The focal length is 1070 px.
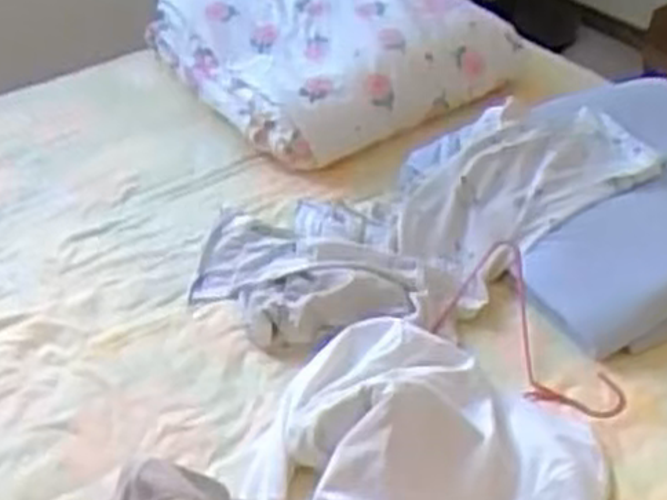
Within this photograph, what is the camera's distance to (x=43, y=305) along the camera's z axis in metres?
1.350

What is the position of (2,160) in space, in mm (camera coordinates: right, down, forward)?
(-501, -136, 1617)

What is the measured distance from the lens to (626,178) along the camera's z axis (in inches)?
54.90

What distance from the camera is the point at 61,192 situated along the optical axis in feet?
5.120

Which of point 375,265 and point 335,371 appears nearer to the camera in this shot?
point 335,371

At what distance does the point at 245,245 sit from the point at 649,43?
4.373ft

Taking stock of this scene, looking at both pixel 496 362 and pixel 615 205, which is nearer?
pixel 496 362

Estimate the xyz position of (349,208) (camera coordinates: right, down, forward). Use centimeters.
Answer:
(2.1, -5.6, 142.9)

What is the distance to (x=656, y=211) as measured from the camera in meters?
1.389

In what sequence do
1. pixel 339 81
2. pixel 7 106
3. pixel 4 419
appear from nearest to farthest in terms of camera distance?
pixel 4 419
pixel 339 81
pixel 7 106

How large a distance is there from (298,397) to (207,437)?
122 millimetres

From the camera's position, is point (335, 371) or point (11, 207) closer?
point (335, 371)

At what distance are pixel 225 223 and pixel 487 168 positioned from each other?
0.355 m

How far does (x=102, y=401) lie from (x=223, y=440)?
0.501 feet

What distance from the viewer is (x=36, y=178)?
160.0 cm

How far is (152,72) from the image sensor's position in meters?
1.753

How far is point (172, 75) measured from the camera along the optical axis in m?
1.717

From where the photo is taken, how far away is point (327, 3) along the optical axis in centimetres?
167.9

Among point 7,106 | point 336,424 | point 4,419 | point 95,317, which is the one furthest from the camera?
point 7,106

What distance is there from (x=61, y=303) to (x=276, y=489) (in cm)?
41.5

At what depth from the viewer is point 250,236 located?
4.562ft

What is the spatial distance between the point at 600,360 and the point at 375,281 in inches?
10.89

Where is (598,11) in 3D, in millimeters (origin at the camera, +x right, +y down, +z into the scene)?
(632, -569, 2526)
